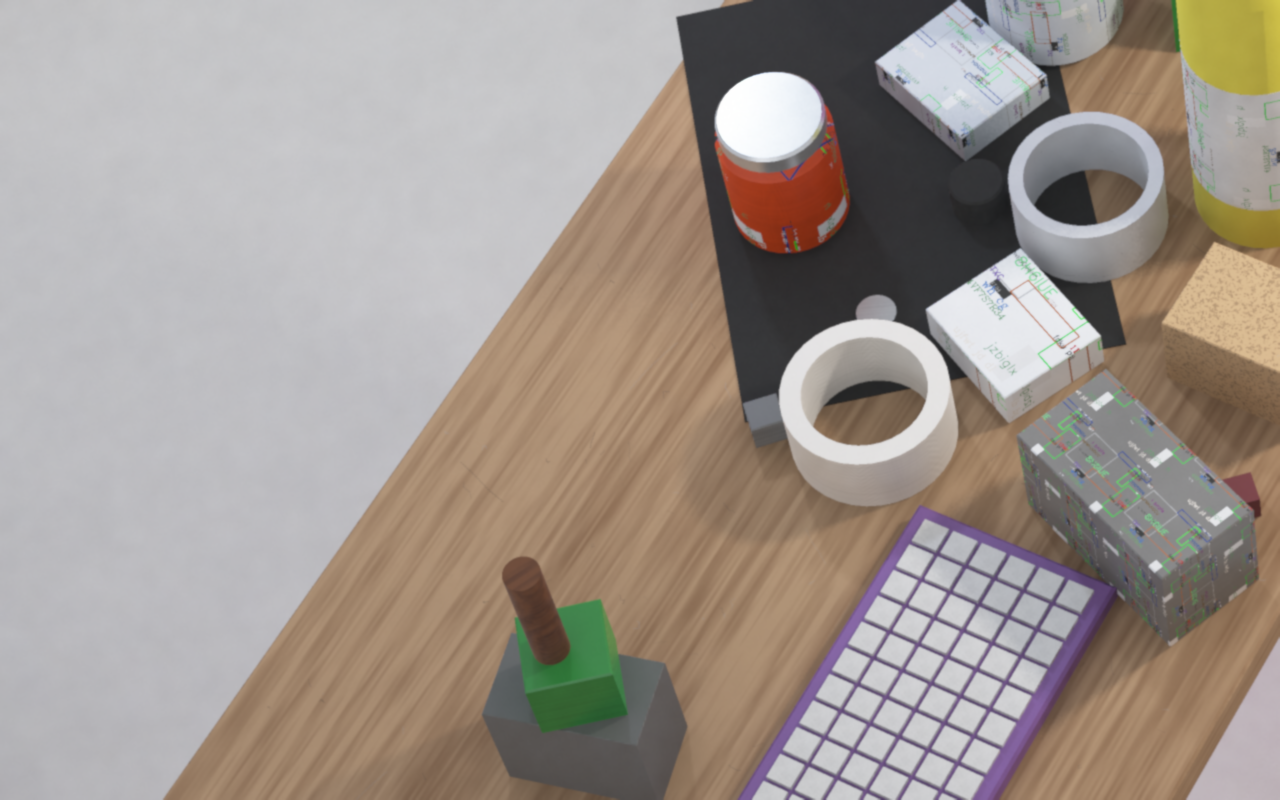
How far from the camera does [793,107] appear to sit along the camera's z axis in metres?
2.303

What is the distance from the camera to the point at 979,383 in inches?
89.85

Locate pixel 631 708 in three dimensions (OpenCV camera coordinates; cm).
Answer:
(-0.5, 17.2, 212.7)

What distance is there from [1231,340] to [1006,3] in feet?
0.949

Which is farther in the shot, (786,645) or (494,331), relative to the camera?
(494,331)

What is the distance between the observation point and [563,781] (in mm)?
2189

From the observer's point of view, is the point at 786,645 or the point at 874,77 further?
the point at 874,77

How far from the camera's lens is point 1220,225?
2.311 m

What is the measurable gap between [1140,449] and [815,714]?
238 mm

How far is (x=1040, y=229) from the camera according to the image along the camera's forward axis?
2.289 meters

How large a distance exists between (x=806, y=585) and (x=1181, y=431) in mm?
240

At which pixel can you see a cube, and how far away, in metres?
[578,675], 2.087 metres

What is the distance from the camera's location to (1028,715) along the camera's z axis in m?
2.154

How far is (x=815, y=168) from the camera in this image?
230.3cm

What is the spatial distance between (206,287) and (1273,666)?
108.1cm

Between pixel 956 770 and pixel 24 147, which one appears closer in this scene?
pixel 956 770

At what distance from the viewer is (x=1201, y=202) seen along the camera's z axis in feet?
7.592

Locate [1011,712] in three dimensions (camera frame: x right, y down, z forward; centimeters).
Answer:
(21.0, 17.7, 215.3)
